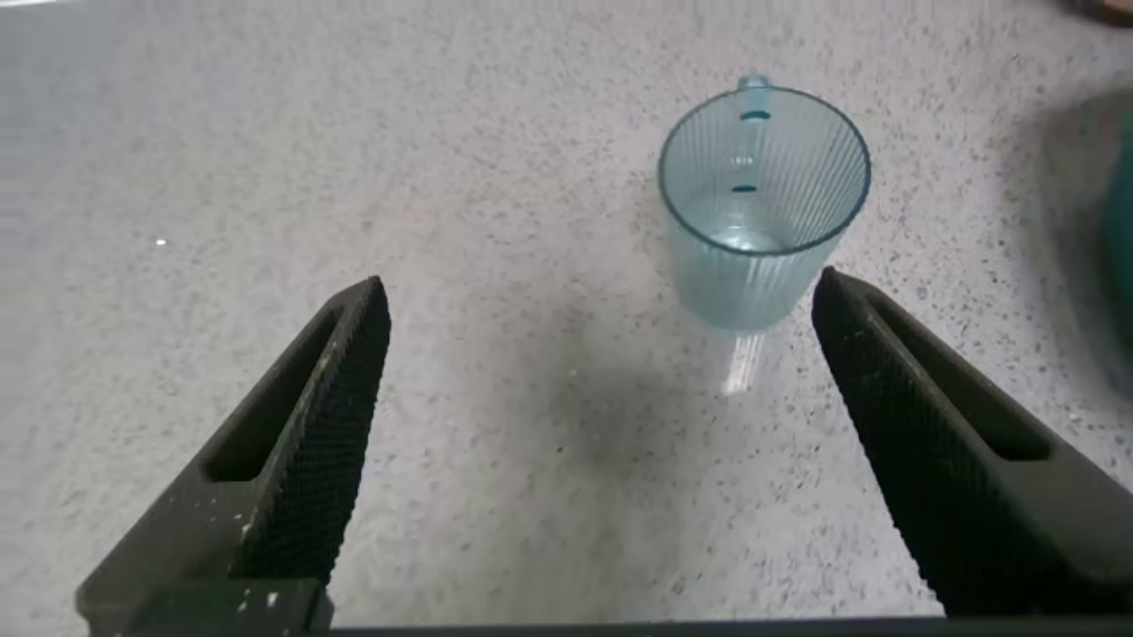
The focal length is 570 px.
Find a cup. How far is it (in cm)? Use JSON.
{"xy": [765, 153], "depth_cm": 29.0}
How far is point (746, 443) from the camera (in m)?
0.296
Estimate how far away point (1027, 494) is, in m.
0.070
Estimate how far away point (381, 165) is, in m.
0.423
